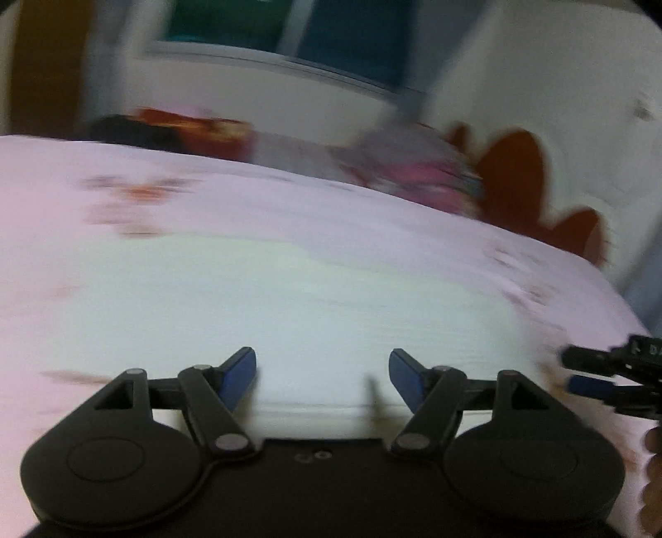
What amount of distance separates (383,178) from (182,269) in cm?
131.7

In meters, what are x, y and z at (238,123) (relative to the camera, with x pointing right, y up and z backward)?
(-0.394, 0.724, -1.237)

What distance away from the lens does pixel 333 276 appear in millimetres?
299

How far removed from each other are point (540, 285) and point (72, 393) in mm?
654

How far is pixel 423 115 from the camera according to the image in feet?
5.700

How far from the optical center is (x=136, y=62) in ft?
4.035

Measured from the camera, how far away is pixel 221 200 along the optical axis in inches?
13.42

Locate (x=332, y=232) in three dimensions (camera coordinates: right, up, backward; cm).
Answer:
(0.8, 5.8, -36.2)

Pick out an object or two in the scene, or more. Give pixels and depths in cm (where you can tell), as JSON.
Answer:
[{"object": "brown-patterned headboard", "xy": [517, 178], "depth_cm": 125.5}, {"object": "pink printed bedsheet", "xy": [34, 241]}]

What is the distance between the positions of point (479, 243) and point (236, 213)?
0.415 m

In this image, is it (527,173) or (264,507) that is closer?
(264,507)

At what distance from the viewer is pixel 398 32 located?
144.2 cm

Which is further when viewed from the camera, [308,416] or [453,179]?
[453,179]

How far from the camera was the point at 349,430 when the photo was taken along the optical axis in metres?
0.180

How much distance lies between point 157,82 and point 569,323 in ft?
6.994

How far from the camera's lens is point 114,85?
1.214m

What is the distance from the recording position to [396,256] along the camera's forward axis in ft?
1.202
